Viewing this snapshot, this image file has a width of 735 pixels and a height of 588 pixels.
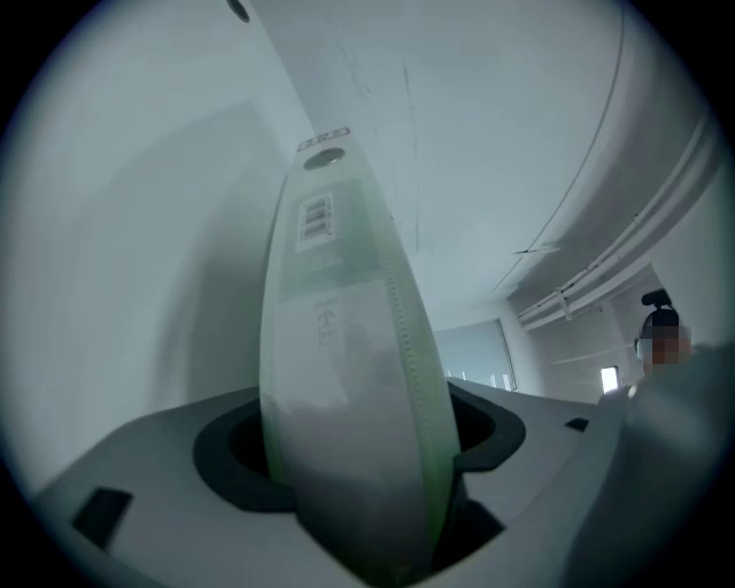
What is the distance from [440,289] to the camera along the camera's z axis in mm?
1666

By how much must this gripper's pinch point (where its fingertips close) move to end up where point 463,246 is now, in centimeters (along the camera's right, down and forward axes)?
(64.0, -38.3, 95.8)

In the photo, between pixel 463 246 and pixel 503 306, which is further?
pixel 503 306

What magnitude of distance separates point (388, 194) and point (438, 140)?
300mm

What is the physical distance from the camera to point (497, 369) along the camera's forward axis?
5.962ft

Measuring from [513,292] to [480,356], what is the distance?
3.363 feet

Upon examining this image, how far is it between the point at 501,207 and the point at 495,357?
195.4 cm

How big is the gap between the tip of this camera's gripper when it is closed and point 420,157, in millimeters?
760

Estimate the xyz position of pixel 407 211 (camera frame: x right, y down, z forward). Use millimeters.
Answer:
(194, -409, 796)

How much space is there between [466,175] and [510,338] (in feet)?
7.464

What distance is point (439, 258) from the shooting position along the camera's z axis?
118.1cm

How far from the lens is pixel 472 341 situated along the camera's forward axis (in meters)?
2.080

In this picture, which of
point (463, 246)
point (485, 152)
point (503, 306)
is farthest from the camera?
point (503, 306)

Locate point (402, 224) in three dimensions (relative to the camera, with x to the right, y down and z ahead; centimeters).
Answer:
(18.3, -37.1, 86.9)

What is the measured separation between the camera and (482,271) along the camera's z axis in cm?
141.1

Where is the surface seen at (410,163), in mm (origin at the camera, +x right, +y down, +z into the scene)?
(168, -516, 576)

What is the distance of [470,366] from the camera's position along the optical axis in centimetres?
195.1

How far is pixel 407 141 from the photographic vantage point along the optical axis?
0.498 m

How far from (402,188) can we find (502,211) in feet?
2.079

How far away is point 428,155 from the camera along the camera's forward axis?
545 millimetres

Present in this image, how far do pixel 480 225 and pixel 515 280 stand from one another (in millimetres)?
1328

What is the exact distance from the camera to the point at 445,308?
2.200m

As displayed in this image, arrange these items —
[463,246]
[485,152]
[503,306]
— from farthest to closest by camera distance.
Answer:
[503,306] > [463,246] > [485,152]

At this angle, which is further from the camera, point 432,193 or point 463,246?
point 463,246

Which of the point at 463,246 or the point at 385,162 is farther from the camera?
the point at 463,246
